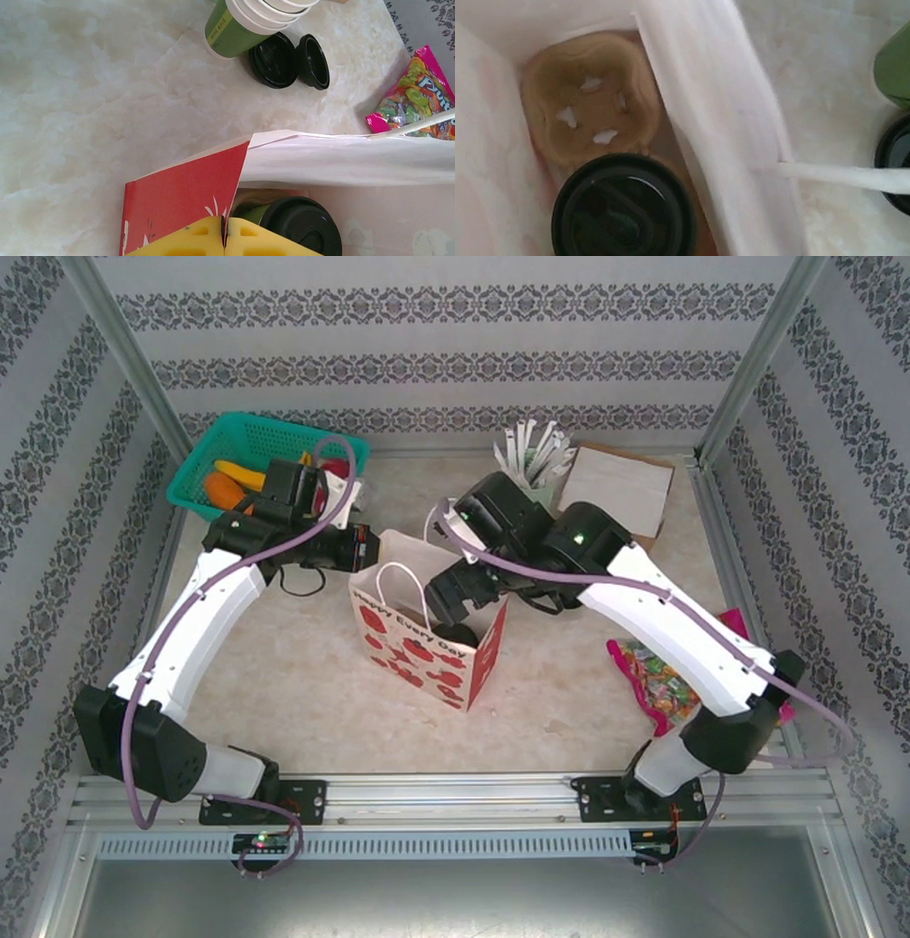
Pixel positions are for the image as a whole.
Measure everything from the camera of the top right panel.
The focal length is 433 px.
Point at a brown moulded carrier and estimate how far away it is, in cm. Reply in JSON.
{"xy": [588, 103], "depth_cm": 36.1}
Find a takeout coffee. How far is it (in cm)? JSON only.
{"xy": [623, 227], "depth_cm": 25.6}
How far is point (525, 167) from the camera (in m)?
0.307
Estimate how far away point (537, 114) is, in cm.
33.9
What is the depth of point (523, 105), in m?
0.338
